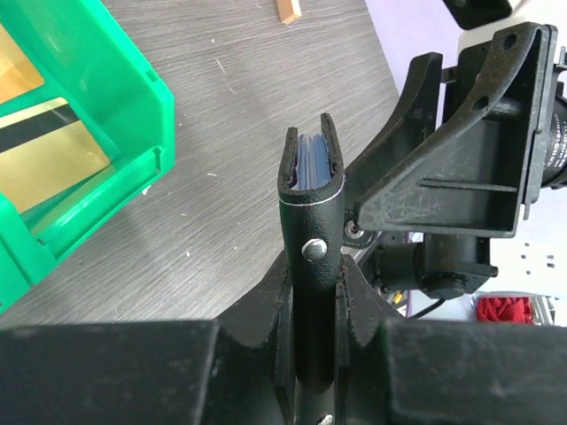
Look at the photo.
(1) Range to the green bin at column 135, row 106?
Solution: 10.1 in.
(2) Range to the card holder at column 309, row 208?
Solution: 3.7 in.
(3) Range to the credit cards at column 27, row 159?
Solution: 10.1 in.
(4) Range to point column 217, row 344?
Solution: 1.6 in.
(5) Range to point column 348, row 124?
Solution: 21.0 in.
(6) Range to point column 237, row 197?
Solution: 14.7 in.
